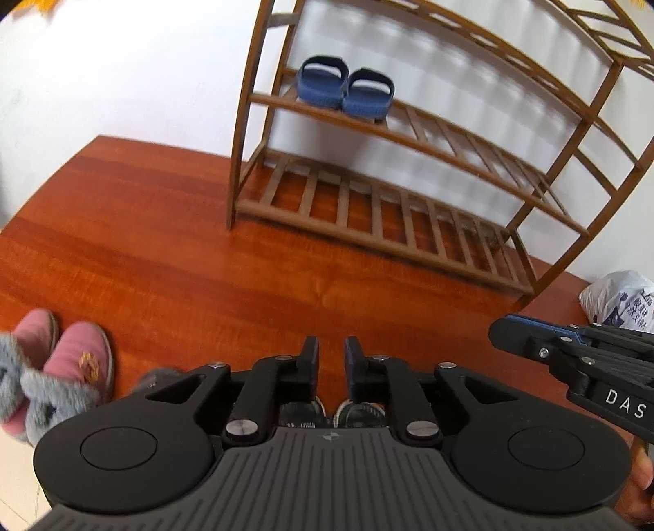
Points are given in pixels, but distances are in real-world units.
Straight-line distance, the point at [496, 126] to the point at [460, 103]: 0.099 m.
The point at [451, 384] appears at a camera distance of 0.084 m.
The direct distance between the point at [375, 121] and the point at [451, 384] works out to 0.395 m.
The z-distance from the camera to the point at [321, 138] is 0.626 m.
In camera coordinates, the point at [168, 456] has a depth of 0.050 m.
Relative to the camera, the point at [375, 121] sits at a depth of 0.392 m.
